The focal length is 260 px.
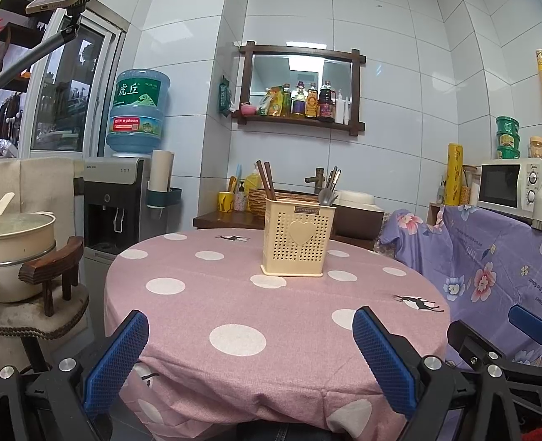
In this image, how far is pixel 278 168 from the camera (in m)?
1.491

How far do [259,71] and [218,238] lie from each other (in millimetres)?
1197

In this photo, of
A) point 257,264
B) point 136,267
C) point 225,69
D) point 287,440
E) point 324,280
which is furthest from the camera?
point 225,69

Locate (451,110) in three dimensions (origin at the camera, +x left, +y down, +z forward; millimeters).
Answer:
(-1221, -754, 1271)

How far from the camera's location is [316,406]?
210 mm

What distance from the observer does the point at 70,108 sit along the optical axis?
2.757 feet

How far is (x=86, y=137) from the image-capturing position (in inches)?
36.80

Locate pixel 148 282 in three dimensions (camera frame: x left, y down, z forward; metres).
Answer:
(0.220, 0.109, 0.410)

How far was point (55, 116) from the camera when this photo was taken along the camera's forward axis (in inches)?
29.87

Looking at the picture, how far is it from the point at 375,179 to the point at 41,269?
156.2 cm

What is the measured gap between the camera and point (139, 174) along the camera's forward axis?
0.892 meters

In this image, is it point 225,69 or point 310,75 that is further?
point 310,75

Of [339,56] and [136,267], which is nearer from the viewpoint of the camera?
[136,267]

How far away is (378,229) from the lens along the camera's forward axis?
1016 mm

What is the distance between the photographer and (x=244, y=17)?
4.394 feet

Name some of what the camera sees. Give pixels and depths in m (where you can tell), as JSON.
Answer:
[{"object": "blue bottle", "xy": [137, 110], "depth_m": 0.895}, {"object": "cream holder", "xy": [298, 239], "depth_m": 0.522}, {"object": "round table", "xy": [208, 303], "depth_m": 0.372}, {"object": "wall shelf", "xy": [300, 121], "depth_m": 1.366}, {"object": "water dispenser", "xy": [112, 204]}, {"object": "cream pot", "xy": [10, 231]}]

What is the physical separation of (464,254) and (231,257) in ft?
3.442

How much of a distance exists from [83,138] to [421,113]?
1.901 meters
